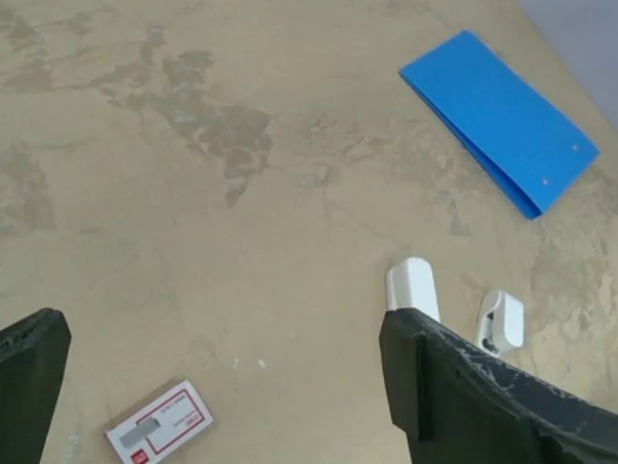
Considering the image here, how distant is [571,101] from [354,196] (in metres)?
0.409

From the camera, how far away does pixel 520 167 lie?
68.5 cm

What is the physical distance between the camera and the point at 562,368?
612 millimetres

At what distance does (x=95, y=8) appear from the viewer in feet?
1.801

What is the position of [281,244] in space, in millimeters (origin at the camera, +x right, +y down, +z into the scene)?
(-26, 11, 531)

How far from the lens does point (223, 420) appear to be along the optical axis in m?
0.444

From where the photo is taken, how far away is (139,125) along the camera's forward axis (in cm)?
51.7

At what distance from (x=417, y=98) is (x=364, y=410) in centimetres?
36.6

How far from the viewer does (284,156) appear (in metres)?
0.573

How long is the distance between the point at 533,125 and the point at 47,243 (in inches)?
22.29

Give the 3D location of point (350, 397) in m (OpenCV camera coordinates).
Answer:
(0.033, 0.137, 0.498)

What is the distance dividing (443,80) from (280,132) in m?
0.244

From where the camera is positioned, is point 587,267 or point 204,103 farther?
point 587,267

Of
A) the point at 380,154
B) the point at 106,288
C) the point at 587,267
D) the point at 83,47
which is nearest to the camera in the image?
the point at 106,288

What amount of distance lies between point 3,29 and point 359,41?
381mm

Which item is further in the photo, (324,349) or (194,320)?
(324,349)

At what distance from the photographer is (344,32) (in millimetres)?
684

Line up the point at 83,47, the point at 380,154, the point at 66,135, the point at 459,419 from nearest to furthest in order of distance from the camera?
the point at 459,419 → the point at 66,135 → the point at 83,47 → the point at 380,154

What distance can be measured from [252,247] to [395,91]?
0.913 ft

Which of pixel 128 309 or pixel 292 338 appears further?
pixel 292 338

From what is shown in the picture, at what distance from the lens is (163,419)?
41.1 centimetres

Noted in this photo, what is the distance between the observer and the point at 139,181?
495 millimetres

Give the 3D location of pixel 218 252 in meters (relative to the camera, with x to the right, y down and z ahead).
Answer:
(-0.078, 0.017, 0.500)
